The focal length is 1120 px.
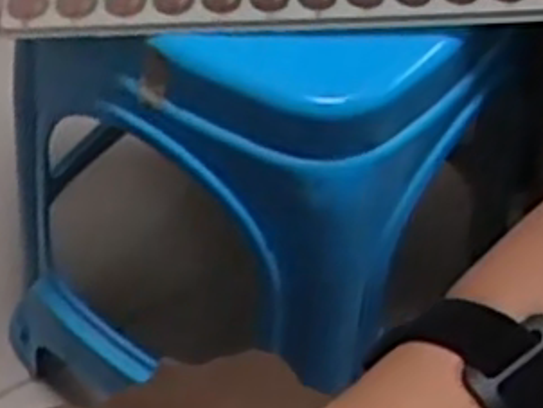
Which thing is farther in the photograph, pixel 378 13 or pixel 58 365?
pixel 58 365

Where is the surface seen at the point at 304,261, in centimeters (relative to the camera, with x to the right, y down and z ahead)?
(2.0, 3.4, 67.4)

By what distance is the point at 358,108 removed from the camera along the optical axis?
23.95 inches

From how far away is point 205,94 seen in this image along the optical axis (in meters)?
0.620

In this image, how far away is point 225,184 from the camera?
638mm

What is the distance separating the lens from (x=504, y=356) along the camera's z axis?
35.4 cm

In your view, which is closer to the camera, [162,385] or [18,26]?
[162,385]

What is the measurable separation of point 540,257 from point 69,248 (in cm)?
81.4

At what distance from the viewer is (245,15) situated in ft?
2.067

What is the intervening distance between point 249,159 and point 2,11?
162 mm

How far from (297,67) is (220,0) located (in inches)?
2.37

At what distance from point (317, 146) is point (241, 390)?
0.577 ft

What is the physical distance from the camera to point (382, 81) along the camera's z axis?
0.615m

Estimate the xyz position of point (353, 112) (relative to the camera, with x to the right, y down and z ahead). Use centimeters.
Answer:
(4.5, -5.0, 60.8)

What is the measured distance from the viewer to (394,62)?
622mm

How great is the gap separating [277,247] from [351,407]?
0.303 metres

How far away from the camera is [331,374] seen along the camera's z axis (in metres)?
0.743

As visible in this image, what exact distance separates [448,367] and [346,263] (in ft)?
1.104

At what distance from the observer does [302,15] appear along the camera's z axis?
0.630m

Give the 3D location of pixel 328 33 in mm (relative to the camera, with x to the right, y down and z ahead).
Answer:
(32, -97, 629)

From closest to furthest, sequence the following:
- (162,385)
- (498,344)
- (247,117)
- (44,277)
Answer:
(498,344) < (162,385) < (247,117) < (44,277)

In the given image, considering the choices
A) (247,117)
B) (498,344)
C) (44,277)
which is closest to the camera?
(498,344)

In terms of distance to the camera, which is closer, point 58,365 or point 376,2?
point 376,2
